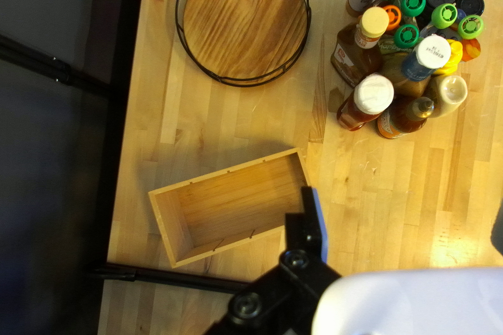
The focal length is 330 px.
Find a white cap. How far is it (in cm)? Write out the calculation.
Pixel: (374, 90)
Edges: (359, 109), (388, 79)
Apparent span = √((388 - 359)² + (109 - 79)²) = 42 px
True span ≈ 5.9 cm
Depth = focal length × true span / apparent span = 330 × 5.9 / 42 = 46.4 cm
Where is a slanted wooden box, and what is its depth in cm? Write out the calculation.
Pixel: (221, 208)
Edges: (160, 230), (308, 184)
Apparent span = √((308 - 160)² + (230 - 184)²) = 155 px
True span ≈ 26.6 cm
Depth = focal length × true span / apparent span = 330 × 26.6 / 155 = 56.6 cm
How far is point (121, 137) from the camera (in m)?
0.669
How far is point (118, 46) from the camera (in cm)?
81.3
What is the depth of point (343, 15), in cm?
61.4
